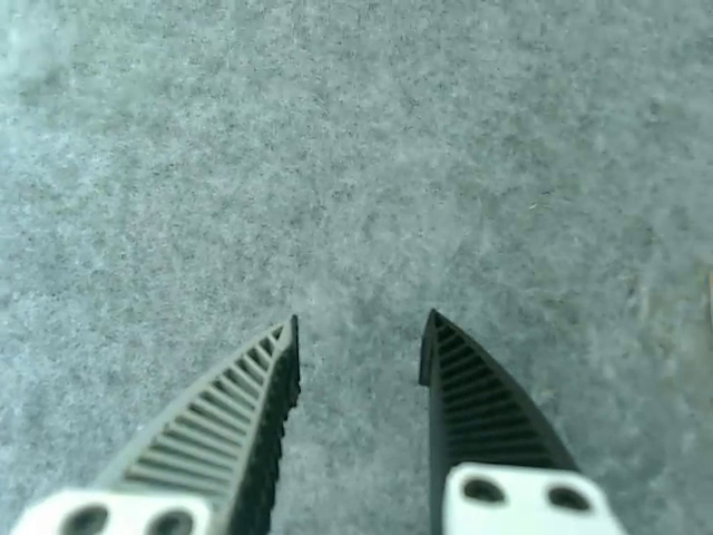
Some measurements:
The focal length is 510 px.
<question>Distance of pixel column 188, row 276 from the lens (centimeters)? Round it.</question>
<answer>Around 17 cm.</answer>
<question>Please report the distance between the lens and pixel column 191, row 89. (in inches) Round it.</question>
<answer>Around 7 in.</answer>
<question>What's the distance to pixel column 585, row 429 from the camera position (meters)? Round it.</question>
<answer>Around 0.17 m.</answer>
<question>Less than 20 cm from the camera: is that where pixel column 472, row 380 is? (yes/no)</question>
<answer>Yes.</answer>
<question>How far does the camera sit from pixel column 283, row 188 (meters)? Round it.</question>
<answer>Around 0.18 m.</answer>
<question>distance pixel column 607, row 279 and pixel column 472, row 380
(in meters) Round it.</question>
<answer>Around 0.10 m.</answer>
